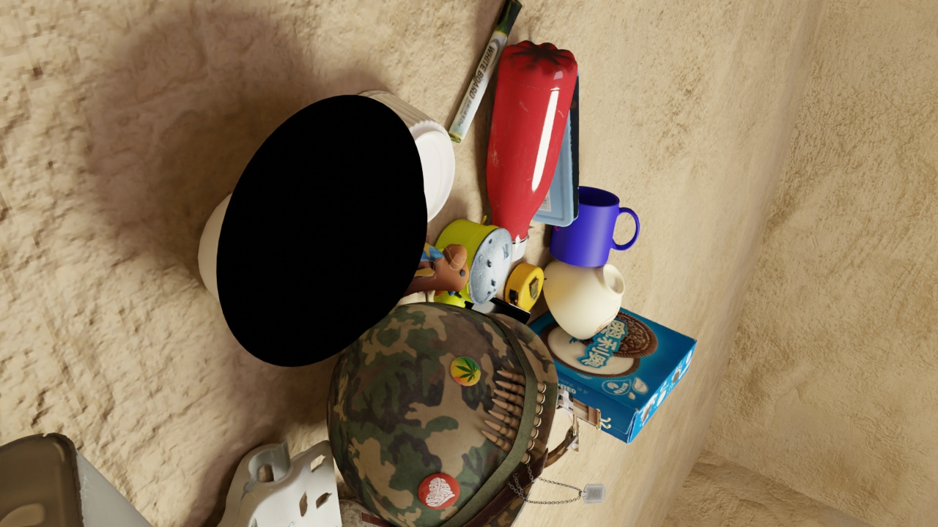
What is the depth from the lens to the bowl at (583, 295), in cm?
90.8
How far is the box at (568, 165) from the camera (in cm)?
75.2
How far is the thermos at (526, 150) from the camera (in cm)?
69.3
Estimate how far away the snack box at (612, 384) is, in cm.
93.9
